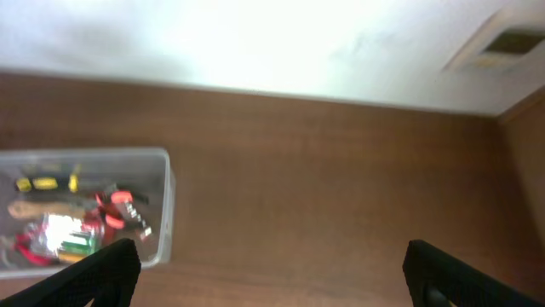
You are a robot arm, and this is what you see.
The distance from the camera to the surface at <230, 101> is 63.3 cm.
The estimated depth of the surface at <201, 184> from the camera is 54.5 cm.
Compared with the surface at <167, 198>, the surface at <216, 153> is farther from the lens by 14.6 cm.
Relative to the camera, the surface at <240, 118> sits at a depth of 61.7 cm.
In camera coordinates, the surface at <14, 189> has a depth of 51.0 cm.
